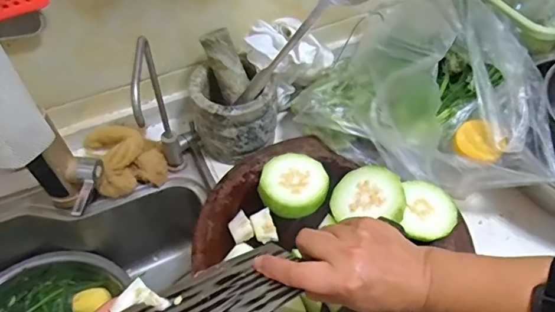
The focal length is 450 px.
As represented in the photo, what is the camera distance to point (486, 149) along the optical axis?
2.122 feet

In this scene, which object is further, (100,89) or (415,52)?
(100,89)

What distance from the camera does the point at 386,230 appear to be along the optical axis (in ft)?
1.269

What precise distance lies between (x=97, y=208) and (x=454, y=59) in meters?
0.653

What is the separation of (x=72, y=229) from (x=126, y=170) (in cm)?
16.4

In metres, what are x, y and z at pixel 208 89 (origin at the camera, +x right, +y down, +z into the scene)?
(-0.113, -0.108, 0.724)

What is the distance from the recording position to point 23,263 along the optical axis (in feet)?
2.506

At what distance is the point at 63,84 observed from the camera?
0.682m

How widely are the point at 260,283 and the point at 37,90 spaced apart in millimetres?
509

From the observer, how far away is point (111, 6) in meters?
0.623

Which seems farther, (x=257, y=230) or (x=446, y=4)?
(x=446, y=4)

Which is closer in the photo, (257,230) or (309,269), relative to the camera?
(309,269)

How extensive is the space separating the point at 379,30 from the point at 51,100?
0.532 meters

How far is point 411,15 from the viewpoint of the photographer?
692mm

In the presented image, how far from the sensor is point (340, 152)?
707 mm

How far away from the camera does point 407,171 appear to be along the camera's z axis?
0.668 meters

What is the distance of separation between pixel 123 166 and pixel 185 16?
254 mm

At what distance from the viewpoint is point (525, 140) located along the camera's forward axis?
0.631 m

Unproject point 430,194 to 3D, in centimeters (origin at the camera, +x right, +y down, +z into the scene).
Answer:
(21.6, 5.5, 62.8)

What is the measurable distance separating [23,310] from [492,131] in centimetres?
83.9

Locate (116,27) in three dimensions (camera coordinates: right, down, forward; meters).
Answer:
(-0.233, -0.185, 0.643)

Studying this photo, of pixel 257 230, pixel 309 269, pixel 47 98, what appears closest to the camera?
pixel 309 269

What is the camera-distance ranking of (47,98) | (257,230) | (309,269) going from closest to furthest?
(309,269) → (257,230) → (47,98)
